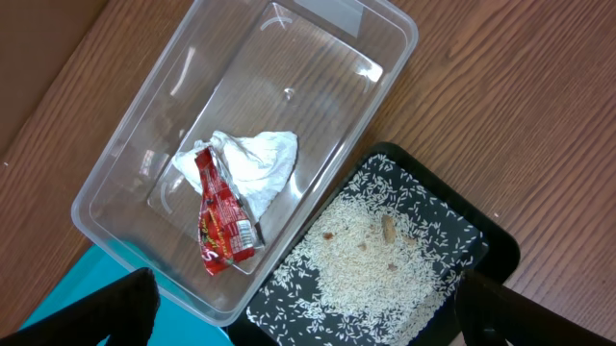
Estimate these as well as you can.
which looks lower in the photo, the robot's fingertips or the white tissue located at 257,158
The robot's fingertips are lower in the photo.
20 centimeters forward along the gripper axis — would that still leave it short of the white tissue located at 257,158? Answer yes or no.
Yes
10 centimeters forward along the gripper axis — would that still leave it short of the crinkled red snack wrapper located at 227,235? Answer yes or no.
Yes
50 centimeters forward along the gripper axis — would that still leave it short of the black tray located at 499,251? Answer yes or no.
No
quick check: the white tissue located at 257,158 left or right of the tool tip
Should be left.
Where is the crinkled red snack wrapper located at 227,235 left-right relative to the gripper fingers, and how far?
8.7 centimeters to the left.
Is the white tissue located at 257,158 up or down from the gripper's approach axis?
Move the gripper down.
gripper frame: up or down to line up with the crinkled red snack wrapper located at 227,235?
The gripper should go down.
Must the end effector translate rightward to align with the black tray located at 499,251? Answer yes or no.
Yes
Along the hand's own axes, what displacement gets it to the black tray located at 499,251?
Move 20.4 centimeters to the right, 14.2 centimeters down and 19.4 centimeters forward.
